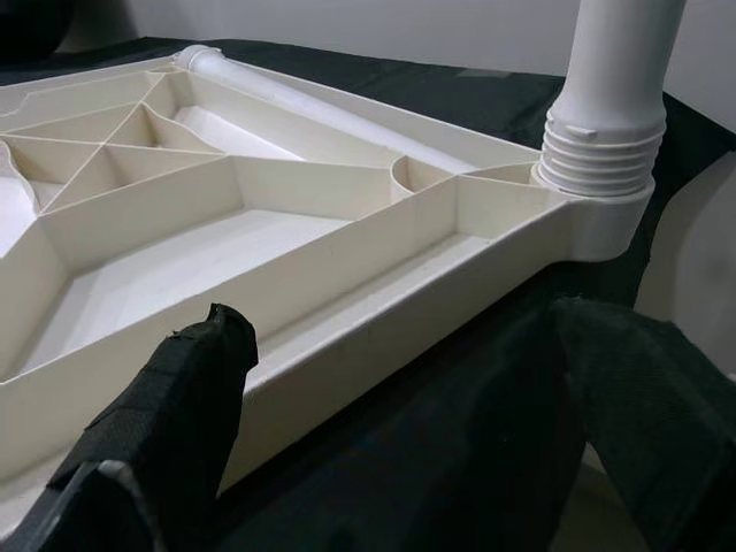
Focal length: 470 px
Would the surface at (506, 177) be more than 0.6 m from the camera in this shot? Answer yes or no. No
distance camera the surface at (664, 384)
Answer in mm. 68 mm
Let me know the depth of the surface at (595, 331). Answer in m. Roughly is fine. 0.09 m
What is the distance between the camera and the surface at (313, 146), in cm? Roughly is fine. 33 cm
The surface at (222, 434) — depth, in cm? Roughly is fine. 8 cm
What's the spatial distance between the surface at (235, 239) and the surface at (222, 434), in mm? 181 mm
